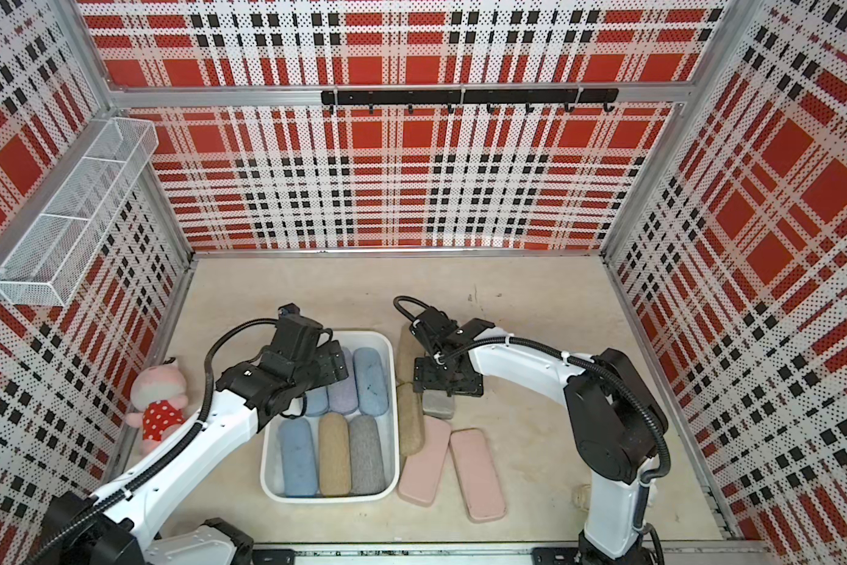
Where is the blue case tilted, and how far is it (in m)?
(316, 401), 0.918 m
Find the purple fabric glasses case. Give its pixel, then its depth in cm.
(343, 398), 92.2 cm
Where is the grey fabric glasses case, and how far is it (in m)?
(367, 477), 0.818 m
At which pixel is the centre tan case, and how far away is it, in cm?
(334, 455), 84.4 cm
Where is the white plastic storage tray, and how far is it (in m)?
(388, 342), 0.966 m
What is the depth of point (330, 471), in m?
0.826
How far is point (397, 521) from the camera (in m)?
0.809
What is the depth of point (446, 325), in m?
0.768
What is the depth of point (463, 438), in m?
0.878
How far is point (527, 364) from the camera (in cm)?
58.8
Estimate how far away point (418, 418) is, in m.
0.870
